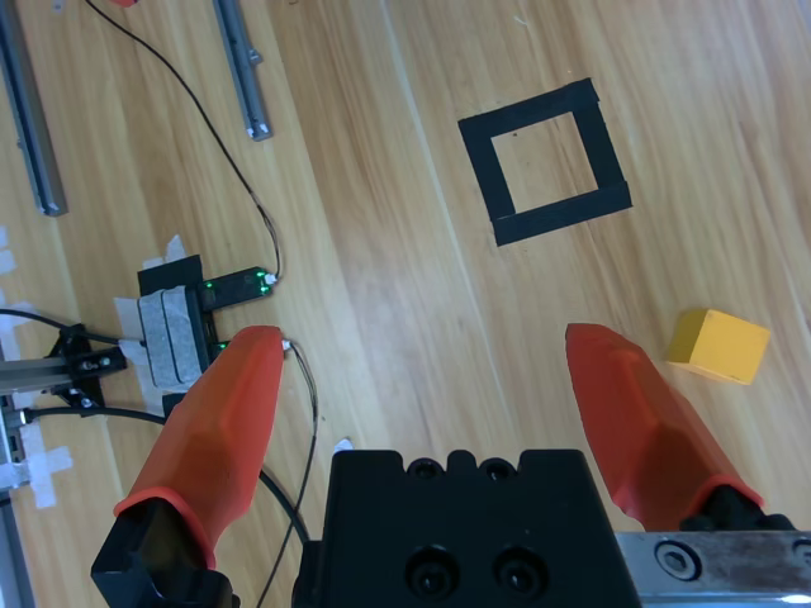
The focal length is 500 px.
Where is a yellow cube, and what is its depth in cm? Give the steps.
Location: (719, 346)
Edges: (706, 377), (729, 314)
Span in pixels = sqrt((729 - 706)**2 + (377 - 314)**2) = 67 px
Actual span ~ 4.3 cm
Depth = focal length * actual span / span in pixels = 500 * 4.3 / 67 = 32.1 cm
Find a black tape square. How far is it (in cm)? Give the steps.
Location: (545, 164)
Edges: (479, 185), (609, 142)
Span in pixels = sqrt((609 - 479)**2 + (185 - 142)**2) = 137 px
Actual span ~ 10.0 cm
Depth = focal length * actual span / span in pixels = 500 * 10.0 / 137 = 36.5 cm
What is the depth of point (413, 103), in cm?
38.4
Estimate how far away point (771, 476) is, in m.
0.346
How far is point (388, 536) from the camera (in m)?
0.069
